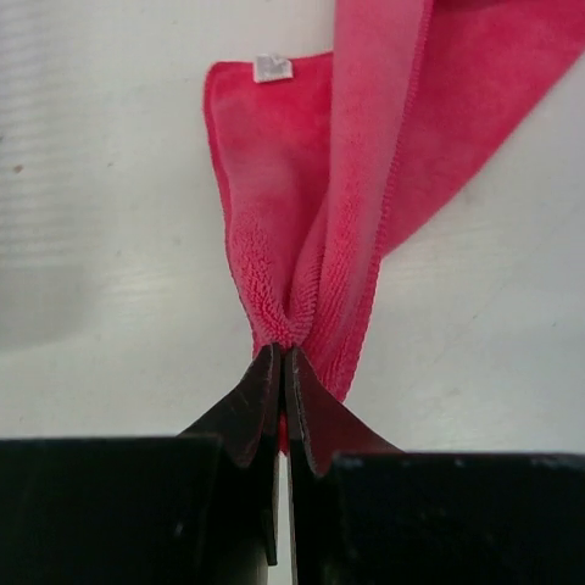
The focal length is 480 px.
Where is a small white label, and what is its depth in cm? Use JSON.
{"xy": [271, 67], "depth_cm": 31.3}
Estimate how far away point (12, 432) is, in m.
0.35
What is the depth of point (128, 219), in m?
0.34
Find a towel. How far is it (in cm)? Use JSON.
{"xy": [446, 85], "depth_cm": 30.3}
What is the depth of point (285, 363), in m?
0.13
